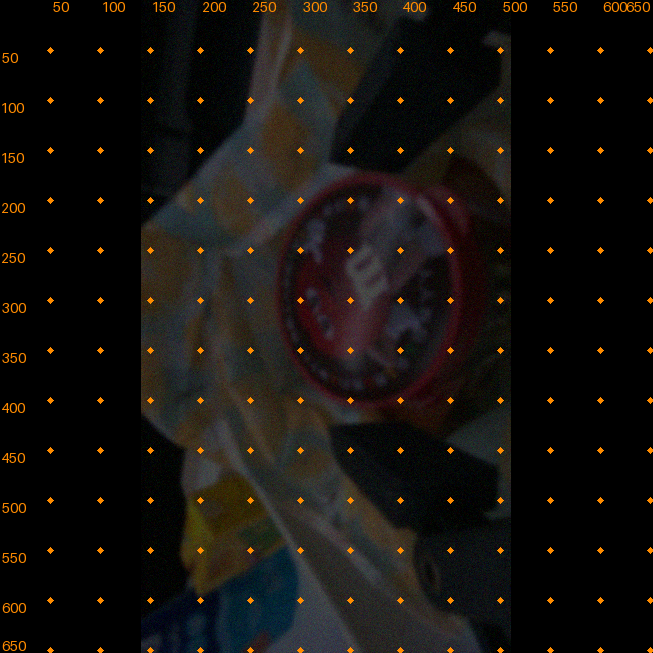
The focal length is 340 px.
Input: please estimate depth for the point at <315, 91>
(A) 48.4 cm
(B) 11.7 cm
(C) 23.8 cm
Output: B
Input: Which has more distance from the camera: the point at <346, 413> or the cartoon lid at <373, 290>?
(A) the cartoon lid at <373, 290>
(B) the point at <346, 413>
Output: B
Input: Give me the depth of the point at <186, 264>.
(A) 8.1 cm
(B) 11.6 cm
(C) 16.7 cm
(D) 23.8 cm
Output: C
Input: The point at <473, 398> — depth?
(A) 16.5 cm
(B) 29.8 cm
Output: A
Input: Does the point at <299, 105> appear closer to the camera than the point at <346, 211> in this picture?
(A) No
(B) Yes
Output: A
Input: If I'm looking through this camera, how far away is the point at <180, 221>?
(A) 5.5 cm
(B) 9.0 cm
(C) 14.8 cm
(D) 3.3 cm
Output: C
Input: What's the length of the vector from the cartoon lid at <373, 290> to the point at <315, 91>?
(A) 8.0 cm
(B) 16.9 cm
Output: A
